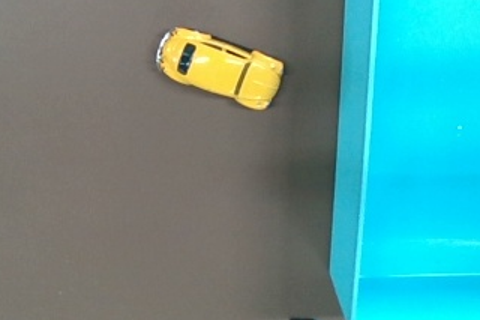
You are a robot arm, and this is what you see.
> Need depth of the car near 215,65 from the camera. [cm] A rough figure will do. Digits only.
48
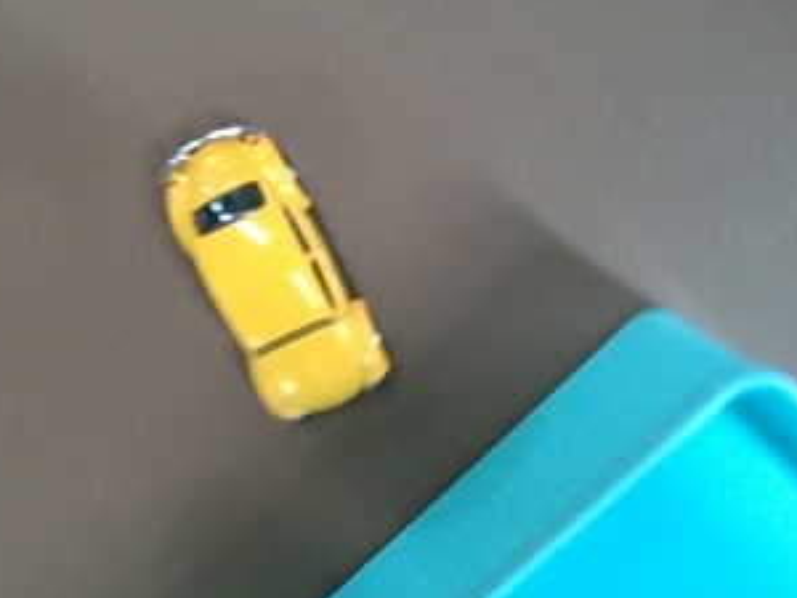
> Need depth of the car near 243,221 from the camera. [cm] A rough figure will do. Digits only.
34
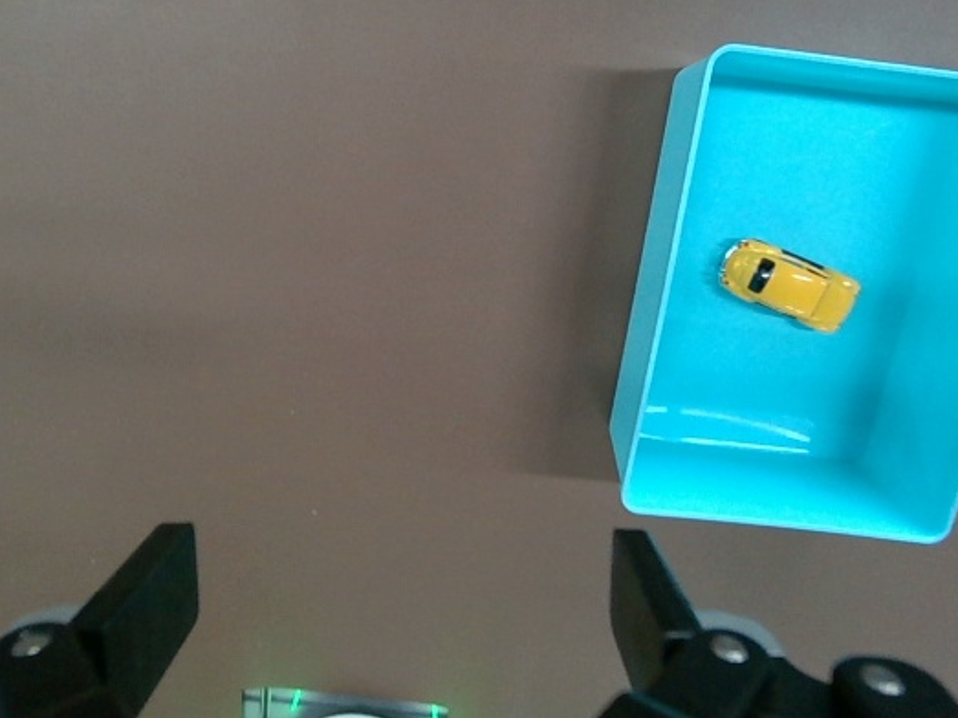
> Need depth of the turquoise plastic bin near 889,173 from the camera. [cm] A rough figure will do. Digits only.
54
